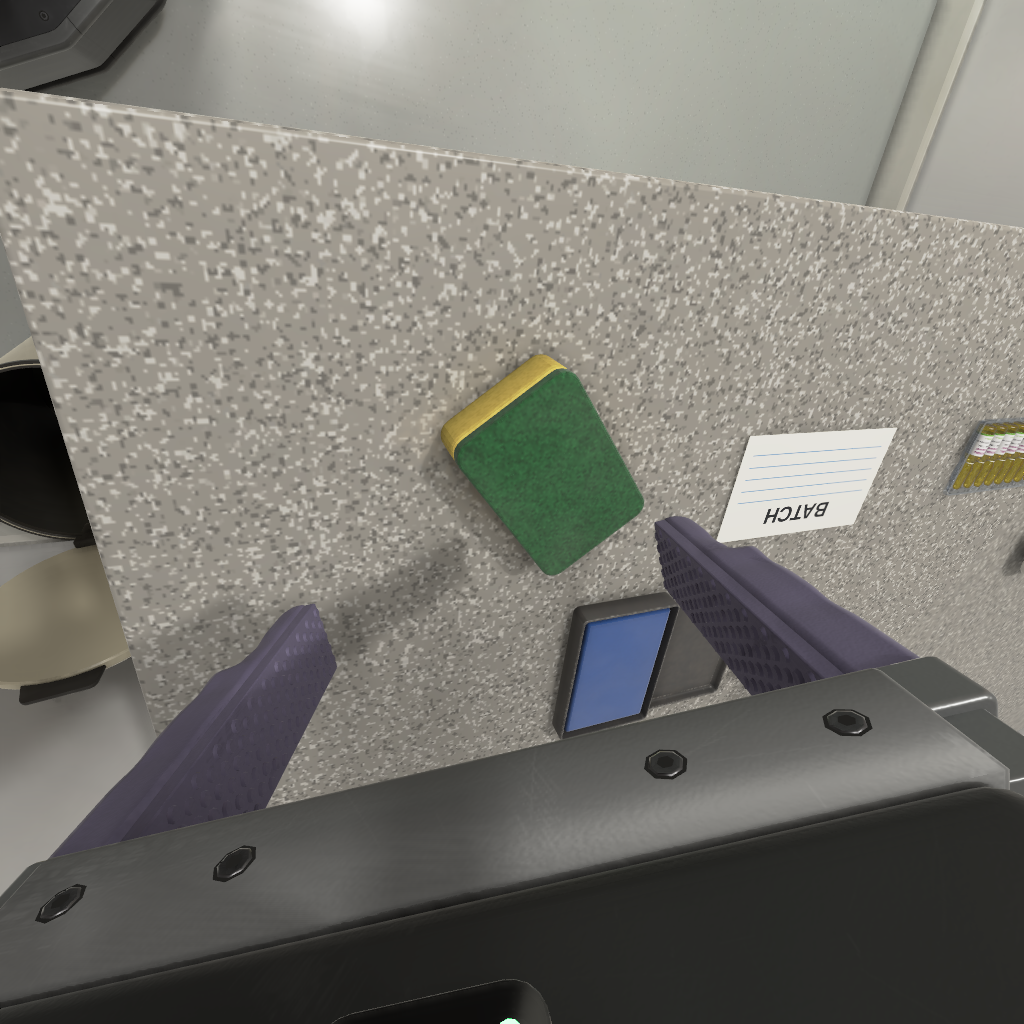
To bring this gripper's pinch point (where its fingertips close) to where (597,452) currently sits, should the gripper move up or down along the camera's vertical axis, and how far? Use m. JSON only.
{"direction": "up", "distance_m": 0.055}

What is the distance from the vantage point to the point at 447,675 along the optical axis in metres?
0.349

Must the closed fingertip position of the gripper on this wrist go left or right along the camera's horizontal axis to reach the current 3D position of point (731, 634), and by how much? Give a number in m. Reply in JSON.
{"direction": "right", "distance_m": 0.055}

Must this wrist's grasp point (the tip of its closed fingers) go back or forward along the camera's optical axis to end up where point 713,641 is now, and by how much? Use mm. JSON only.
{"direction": "back", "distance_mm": 39}

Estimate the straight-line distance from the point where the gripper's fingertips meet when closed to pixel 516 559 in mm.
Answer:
139

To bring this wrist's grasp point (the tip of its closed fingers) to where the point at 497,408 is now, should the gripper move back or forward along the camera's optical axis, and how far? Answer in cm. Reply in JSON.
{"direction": "forward", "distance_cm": 6.4}

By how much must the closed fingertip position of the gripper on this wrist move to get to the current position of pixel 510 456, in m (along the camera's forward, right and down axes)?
(0.066, 0.006, -0.052)

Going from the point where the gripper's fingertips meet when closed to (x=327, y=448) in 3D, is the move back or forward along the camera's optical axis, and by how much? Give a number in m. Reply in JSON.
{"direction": "forward", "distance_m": 0.068}

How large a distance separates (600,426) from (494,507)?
0.061 m

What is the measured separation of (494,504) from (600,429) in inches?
2.35

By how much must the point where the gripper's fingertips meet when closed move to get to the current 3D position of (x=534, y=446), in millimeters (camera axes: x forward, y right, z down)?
(68, 16, -56)

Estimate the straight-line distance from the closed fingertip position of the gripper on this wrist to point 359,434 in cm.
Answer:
11.2

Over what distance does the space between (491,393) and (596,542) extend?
0.311ft

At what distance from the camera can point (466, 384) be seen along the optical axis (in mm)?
260

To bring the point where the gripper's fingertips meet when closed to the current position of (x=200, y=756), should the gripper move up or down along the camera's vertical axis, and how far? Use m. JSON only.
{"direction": "down", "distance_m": 0.020}

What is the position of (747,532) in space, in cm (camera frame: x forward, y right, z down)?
(38.0, 15.8, 1.4)

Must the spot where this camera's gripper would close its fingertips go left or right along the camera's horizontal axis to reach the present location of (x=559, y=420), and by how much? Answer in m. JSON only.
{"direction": "right", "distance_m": 0.027}

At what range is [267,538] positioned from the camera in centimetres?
26.3

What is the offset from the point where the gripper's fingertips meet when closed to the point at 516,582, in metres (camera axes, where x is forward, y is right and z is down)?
(0.148, 0.009, 0.014)

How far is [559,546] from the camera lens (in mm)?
286
